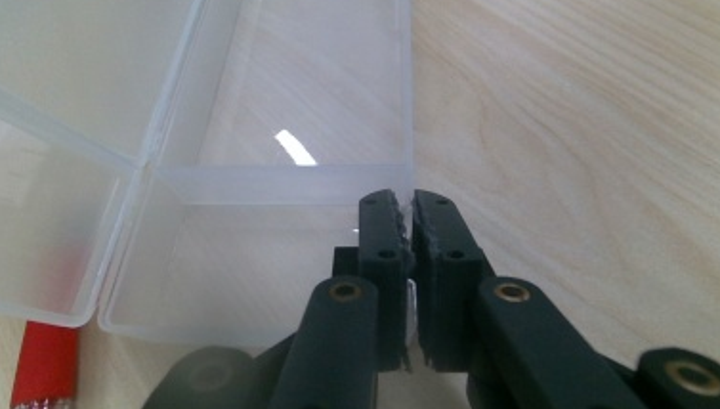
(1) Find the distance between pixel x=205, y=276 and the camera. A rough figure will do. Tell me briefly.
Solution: The distance from the camera to pixel x=205, y=276 is 0.12 m.
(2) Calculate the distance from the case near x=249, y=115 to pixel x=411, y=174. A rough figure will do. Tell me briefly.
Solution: distance from the case near x=249, y=115 to pixel x=411, y=174 is roughly 0.06 m
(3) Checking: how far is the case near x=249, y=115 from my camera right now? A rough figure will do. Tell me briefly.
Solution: The range from the camera to the case near x=249, y=115 is 0.14 m.
